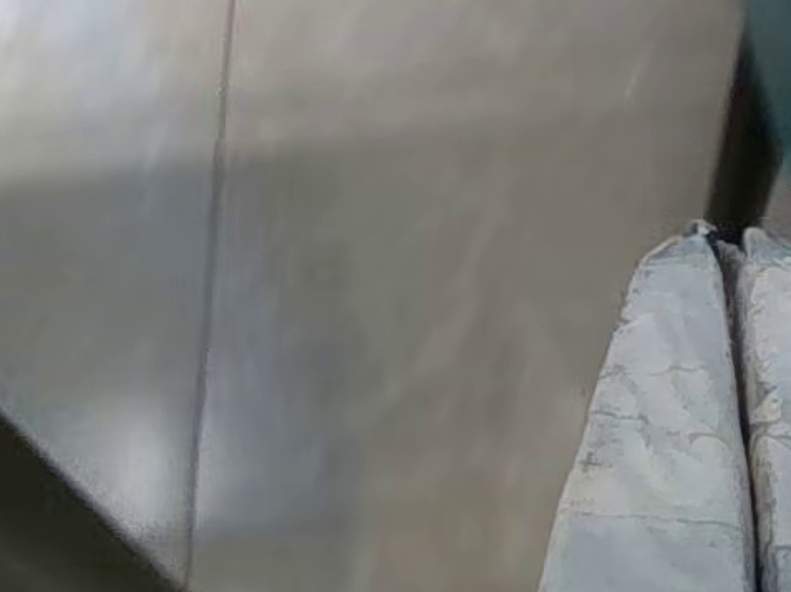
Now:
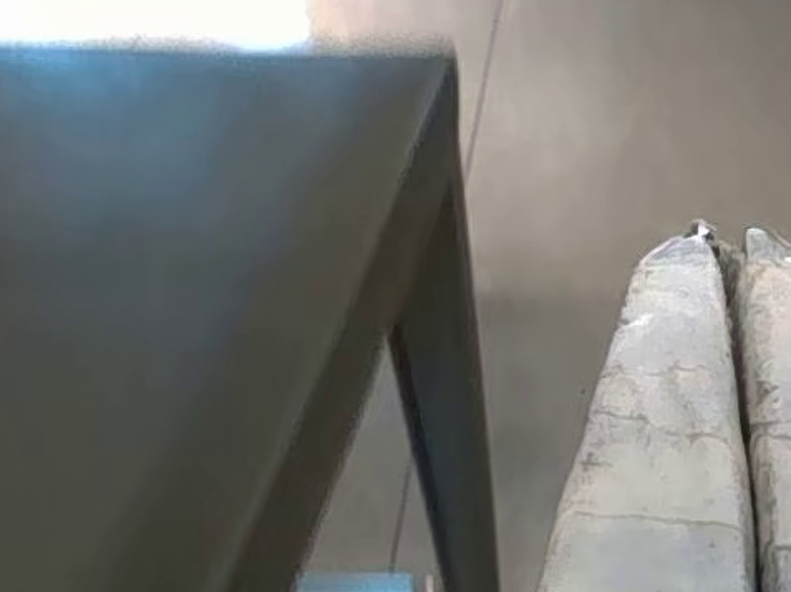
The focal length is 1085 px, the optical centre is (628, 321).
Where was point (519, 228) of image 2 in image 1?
[305, 52]
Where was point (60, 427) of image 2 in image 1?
out of view
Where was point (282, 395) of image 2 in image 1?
out of view
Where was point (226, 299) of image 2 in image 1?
out of view
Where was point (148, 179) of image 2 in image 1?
out of view
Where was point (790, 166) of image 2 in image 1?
out of view
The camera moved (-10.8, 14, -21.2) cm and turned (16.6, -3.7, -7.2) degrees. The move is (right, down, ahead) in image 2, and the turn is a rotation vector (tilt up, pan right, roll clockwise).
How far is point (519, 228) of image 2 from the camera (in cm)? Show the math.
Match in image 1: (305, 52)
Lens distortion: small
Corrected for the turn = (305, 52) rotated by (-16.6, 3.7, 7.2) degrees = (404, 341)
Parallax in x = 404 − 519 = -115 px
Pixels from centre = 404 − 628 = -224 px
Depth = (focal length × move right − pixels from centre × move ahead) / parallax = (1085 × (-10.8) − (-224) × (-21.2)) / (-115) = (-11718 − 4748.8) / (-115) = -16466.8 / (-115) = 143.2 cm
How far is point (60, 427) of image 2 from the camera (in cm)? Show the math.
Match in image 1: out of view, so can't triangulate
Estimated depth ≈ 28.6 cm
